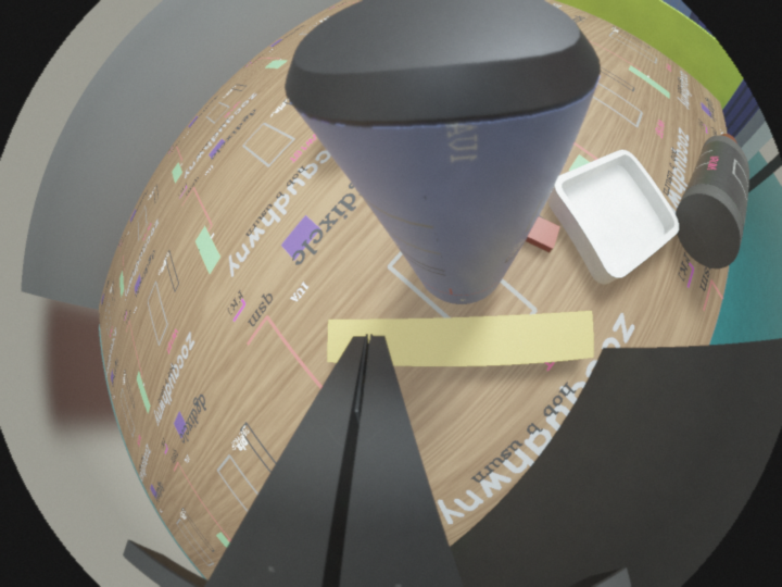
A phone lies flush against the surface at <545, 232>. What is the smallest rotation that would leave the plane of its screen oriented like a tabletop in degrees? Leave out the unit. 0
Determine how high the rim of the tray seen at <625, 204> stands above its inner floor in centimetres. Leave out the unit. 1.4
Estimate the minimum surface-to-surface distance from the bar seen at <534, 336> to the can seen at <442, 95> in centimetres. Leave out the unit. 0.8
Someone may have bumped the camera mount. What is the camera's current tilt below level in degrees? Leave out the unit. 71
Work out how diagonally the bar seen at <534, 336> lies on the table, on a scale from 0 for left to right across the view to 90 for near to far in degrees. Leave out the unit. 1
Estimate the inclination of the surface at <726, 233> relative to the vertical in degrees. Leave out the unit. 0
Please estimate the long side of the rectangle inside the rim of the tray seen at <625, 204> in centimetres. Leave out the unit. 8.1
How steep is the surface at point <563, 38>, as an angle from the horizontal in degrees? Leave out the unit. 0
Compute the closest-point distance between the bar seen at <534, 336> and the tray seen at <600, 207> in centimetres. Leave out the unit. 2.4
